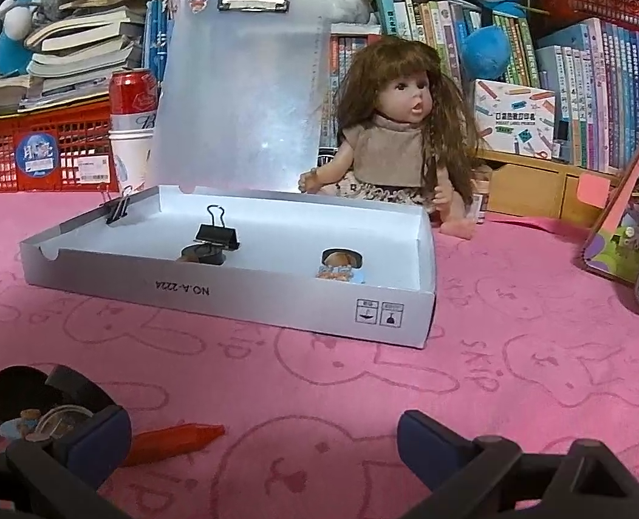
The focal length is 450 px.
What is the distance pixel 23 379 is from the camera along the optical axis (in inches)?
6.66

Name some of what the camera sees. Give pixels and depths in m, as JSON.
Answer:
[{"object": "crayon", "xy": [177, 439], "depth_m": 0.162}]

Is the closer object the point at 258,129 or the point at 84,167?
the point at 258,129

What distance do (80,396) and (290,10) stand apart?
58.4cm

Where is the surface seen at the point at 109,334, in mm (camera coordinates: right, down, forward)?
(-125, 44, 247)

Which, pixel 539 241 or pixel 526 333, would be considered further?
pixel 539 241

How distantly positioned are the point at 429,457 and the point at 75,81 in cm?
70.7

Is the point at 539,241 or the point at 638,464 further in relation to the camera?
the point at 539,241

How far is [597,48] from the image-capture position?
513 mm

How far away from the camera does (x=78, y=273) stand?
0.29 m

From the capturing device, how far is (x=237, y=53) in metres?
0.57

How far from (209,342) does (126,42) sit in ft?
1.77

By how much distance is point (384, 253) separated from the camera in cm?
40.6

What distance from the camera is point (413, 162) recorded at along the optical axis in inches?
20.52

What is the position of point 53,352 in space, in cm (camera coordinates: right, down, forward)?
(-15.2, 5.1, 22.4)

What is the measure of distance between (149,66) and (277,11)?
0.21m

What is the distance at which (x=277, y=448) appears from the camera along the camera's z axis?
177mm

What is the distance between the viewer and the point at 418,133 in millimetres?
515
